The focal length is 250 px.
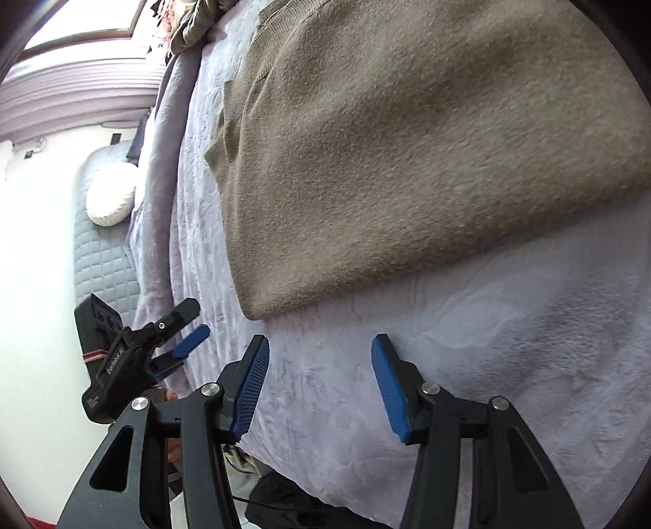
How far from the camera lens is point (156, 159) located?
16.94 inches

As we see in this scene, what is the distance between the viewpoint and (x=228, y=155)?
238 mm

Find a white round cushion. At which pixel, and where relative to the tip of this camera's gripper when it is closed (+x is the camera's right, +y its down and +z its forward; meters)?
(112, 200), offset (-1.081, -0.444, 0.797)

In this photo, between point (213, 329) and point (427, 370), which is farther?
point (213, 329)

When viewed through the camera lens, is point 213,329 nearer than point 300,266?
No

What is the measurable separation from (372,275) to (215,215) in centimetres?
26.5

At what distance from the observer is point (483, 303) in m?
0.076

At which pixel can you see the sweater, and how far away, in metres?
(407, 163), 0.097 metres

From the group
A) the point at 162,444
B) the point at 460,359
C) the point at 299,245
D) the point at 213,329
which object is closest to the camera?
the point at 162,444

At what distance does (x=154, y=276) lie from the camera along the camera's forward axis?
51.9 centimetres

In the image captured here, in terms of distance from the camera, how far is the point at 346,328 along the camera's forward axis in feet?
0.454

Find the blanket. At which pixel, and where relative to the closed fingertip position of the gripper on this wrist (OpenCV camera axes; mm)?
(488, 346), offset (61, -11, -55)

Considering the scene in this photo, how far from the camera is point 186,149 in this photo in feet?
1.246

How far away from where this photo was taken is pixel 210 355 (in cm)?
40.0

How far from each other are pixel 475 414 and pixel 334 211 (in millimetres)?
118

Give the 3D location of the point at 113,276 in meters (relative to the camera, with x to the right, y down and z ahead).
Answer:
(-1.063, -0.007, 0.973)

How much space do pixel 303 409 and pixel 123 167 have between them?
1538 mm

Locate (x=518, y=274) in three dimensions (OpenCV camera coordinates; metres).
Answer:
(0.067, -0.001, 0.065)

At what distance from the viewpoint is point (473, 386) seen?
3.12 inches

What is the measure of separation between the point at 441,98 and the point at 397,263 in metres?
0.079
